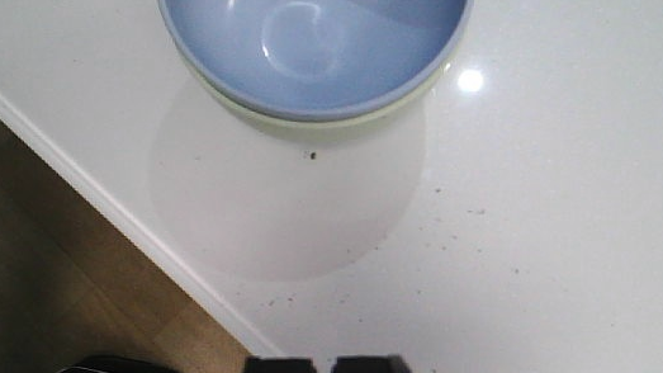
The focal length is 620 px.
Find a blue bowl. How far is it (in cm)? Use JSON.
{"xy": [304, 34], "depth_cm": 33.0}
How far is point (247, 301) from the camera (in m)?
0.301
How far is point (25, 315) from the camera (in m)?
1.081
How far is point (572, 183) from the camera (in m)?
0.313
